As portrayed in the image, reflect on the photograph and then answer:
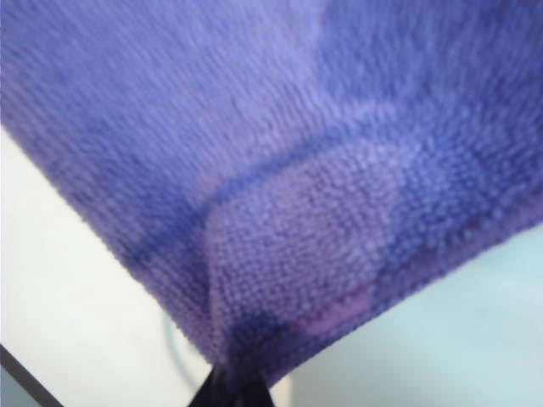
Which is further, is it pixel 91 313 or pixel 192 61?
pixel 91 313

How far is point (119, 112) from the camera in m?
0.108

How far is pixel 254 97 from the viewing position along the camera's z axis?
100 millimetres

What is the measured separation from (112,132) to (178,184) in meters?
0.024

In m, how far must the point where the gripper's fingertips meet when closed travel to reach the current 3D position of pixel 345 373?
0.042

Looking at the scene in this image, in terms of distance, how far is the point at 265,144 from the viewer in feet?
0.330

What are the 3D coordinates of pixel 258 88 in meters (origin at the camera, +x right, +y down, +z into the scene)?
(-0.005, -0.029, 0.100)

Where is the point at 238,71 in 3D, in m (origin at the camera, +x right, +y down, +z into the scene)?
(-0.010, -0.034, 0.100)

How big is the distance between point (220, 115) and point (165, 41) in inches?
0.97

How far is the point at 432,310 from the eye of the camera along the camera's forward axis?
104mm

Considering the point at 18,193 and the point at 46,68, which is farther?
the point at 18,193

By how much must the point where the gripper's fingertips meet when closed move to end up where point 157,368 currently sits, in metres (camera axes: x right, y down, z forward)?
(-0.037, 0.027, 0.054)

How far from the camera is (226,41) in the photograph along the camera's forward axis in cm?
10.0

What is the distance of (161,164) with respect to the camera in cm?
10.7

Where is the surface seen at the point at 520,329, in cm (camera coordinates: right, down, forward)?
(6.1, 3.2, 9.7)

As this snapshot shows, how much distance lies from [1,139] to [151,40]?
8.5 cm

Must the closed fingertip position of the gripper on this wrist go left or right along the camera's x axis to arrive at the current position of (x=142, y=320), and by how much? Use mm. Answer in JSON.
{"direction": "left", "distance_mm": 42}

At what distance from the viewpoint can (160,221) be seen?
10.7 cm

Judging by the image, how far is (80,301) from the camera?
156 mm

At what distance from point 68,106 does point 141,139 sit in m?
0.023

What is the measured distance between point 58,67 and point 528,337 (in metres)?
0.143

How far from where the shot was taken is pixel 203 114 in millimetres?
104

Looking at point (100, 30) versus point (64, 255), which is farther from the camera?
point (64, 255)

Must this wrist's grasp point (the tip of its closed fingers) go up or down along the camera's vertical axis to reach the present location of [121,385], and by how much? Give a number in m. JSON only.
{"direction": "down", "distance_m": 0.039}

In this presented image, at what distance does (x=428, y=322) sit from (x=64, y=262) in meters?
0.134
